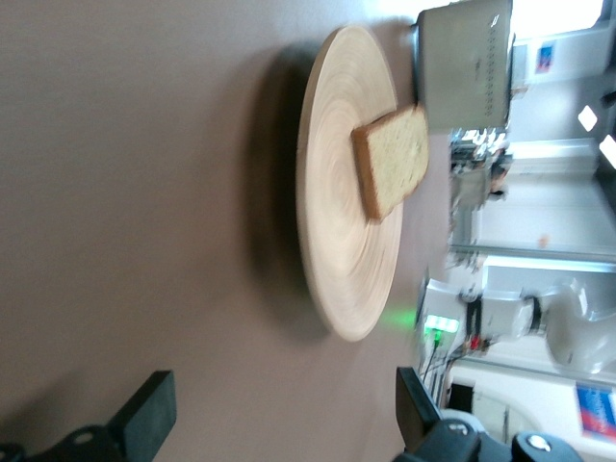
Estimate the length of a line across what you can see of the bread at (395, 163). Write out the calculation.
Actual span ~ 11.0 cm
Endpoints: (386, 114), (402, 201)
Span in pixels = sqrt((402 - 386)**2 + (201 - 114)**2) = 88 px
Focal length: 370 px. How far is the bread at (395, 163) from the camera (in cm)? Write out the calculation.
Depth = focal length * actual span / span in pixels = 370 * 11.0 / 88 = 46.2 cm
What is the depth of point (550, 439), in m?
0.094
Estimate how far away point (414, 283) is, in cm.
87.3
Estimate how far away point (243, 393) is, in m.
0.257
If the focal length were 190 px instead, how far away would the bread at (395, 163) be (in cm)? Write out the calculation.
Depth = focal length * actual span / span in pixels = 190 * 11.0 / 88 = 23.8 cm
